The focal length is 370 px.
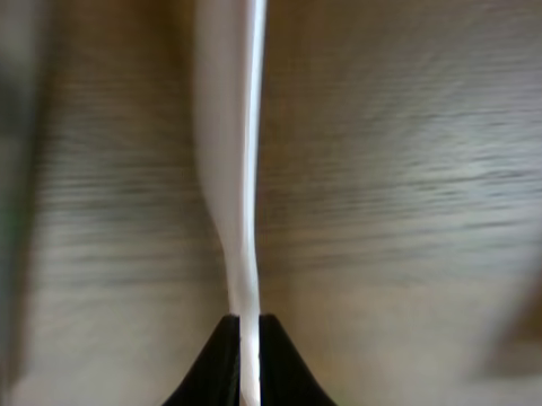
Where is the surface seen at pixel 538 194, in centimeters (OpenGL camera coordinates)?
(8.2, 0.3, -11.6)

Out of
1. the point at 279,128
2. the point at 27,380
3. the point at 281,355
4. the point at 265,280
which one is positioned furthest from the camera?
the point at 27,380

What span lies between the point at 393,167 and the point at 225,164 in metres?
0.05

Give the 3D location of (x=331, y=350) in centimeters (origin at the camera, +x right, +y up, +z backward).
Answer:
(2.6, -6.4, -16.1)

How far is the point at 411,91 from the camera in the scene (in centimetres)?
9.0

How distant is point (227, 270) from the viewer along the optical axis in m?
0.12

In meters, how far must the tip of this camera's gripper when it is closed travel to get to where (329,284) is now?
0.05

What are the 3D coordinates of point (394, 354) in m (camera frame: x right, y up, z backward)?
(0.056, -0.069, -0.169)

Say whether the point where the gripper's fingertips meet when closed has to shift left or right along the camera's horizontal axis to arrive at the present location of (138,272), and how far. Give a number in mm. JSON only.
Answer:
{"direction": "left", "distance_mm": 38}

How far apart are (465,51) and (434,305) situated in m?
0.10

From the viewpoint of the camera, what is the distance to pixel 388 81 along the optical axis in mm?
88

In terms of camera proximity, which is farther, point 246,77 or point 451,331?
point 451,331

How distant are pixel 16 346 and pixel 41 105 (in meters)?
0.11

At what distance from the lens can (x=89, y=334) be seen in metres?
0.14

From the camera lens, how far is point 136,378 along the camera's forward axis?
15.9 cm

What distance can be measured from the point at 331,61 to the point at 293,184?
34 millimetres

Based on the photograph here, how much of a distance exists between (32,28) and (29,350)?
12.4cm

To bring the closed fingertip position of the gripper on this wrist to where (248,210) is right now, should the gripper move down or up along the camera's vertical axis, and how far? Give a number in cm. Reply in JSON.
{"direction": "up", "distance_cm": 3.2}

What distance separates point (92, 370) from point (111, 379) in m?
0.01

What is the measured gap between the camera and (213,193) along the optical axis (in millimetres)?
102

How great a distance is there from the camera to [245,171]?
0.10 meters

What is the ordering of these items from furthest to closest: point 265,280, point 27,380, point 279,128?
point 27,380, point 265,280, point 279,128

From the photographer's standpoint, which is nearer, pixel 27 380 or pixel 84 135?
pixel 84 135

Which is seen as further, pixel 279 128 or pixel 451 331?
pixel 451 331

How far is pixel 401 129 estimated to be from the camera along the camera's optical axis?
3.77 inches

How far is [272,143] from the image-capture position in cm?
9.5

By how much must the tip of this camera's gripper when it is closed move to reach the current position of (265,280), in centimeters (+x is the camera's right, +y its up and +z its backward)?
(0.4, 0.7, -3.2)
